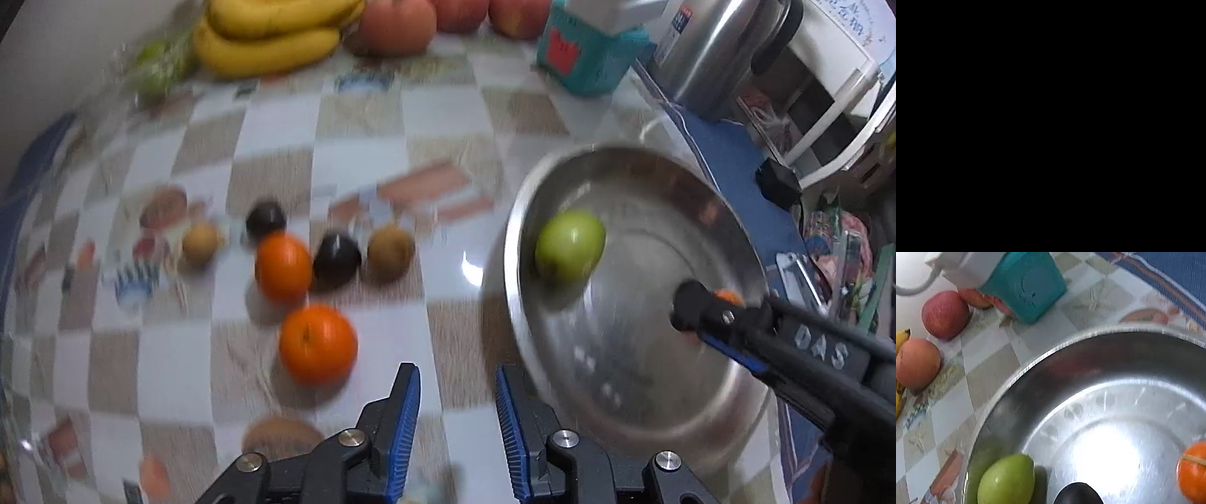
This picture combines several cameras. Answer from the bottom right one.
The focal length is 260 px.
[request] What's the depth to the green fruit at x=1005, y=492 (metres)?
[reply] 0.166 m
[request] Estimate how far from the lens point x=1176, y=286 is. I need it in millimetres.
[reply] 232 mm
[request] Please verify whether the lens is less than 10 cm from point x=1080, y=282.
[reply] No
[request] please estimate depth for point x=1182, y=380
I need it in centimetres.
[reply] 17.3 cm
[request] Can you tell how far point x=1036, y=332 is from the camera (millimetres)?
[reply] 289 mm
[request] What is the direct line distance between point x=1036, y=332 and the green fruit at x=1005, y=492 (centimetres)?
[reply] 17.8 cm
